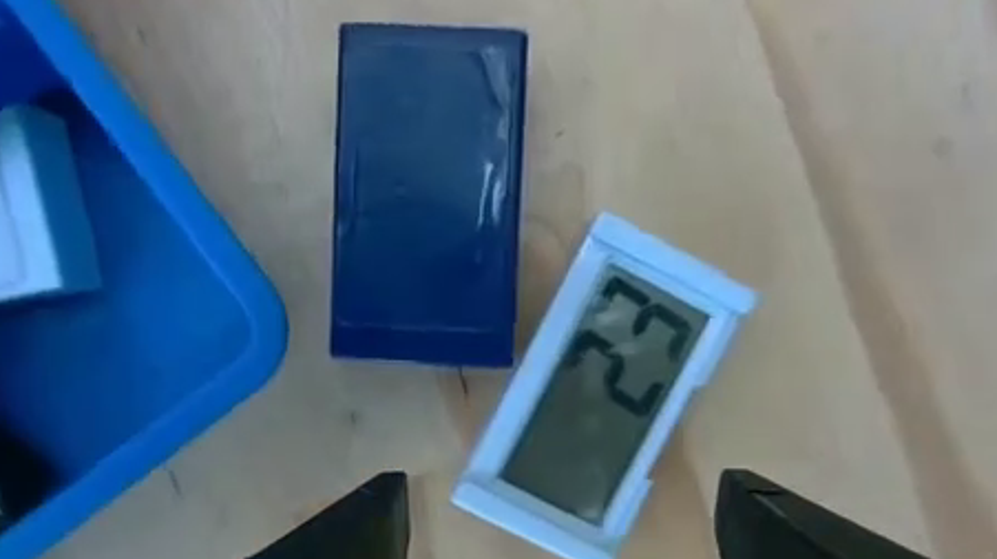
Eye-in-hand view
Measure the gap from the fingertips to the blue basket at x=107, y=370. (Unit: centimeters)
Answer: About 9.9 cm.
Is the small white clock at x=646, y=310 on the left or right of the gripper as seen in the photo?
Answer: Pretty sure it's right.
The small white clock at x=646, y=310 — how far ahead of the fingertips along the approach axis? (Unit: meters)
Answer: I'd say 0.038 m.
